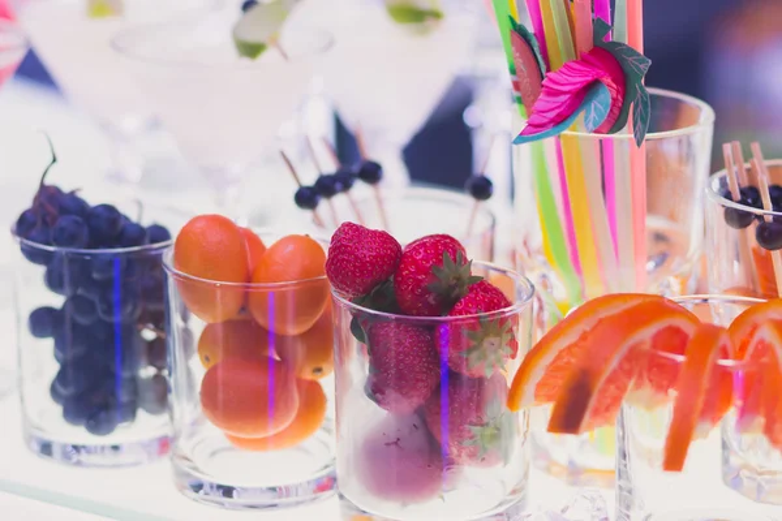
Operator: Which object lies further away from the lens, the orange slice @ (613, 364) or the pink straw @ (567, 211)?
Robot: The pink straw
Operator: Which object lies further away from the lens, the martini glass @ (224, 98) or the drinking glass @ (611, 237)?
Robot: The martini glass
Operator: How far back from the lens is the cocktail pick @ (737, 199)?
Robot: About 700 mm
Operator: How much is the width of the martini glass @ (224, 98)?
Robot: About 110 mm
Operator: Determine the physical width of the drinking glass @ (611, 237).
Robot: About 76 mm
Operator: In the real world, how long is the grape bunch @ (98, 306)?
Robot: About 114 mm
